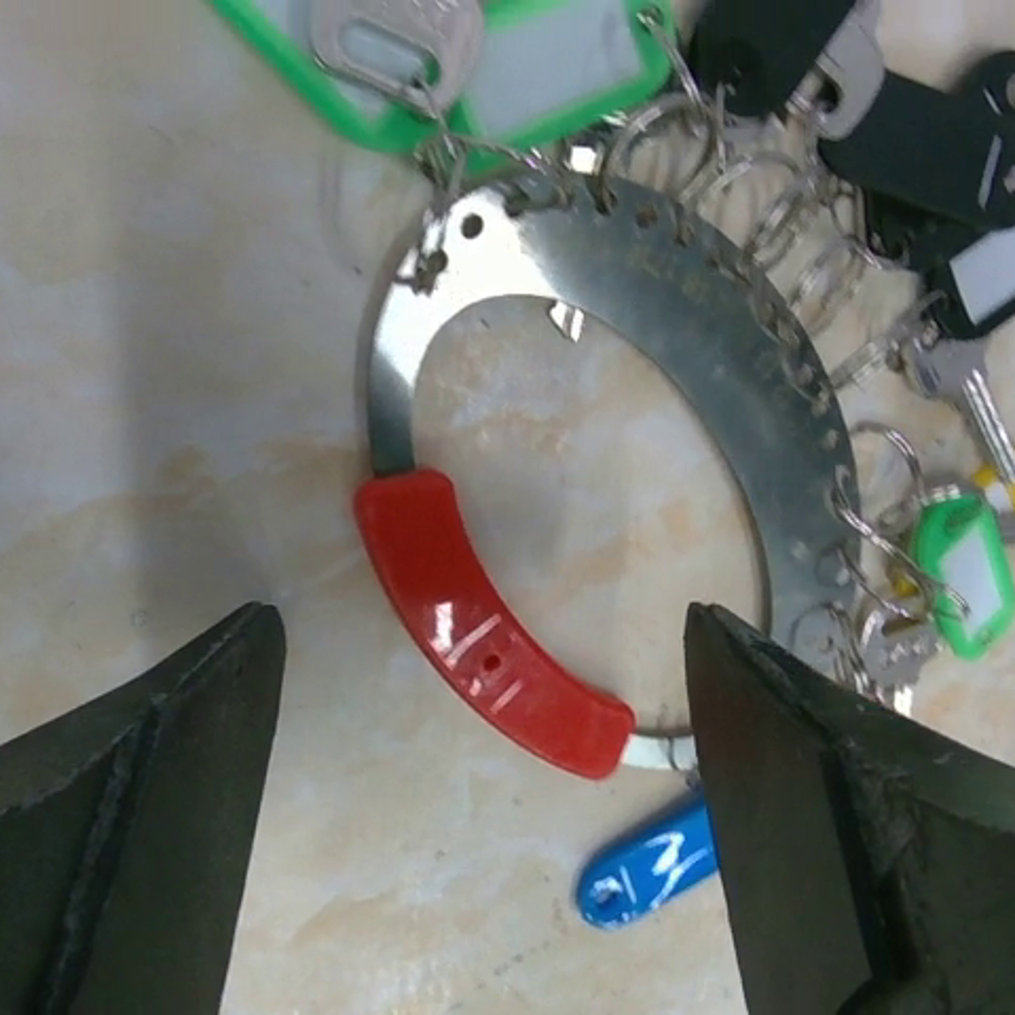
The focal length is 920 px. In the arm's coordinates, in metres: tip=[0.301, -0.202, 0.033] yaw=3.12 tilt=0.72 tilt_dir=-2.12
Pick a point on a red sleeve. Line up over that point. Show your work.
Red sleeve: at (485, 650)
Going straight down, the gripper lands at: (450, 598)
Gap right in the picture ~ 0.007 m
Gap up in the picture ~ -0.012 m
Picture right, in the arm's axes = (cos(yaw), sin(yaw)) = (cos(3.12), sin(3.12)) = (-1.000, 0.022)
Picture up, in the arm's axes = (-sin(yaw), cos(yaw)) = (-0.022, -1.000)
Move = gap right * picture right + gap up * picture up = 0.007 * (-1.000, 0.022) + (-0.012) * (-0.022, -1.000) = (-0.007, 0.012) m
New position = tip + move = (0.301, -0.202) + (-0.007, 0.012) = (0.294, -0.190) m
Distance to move = sqrt((-0.007)**2 + 0.012**2) = 0.014 m
Lined up before moving (within 0.02 m)? 0.014 < 0.02, so yes
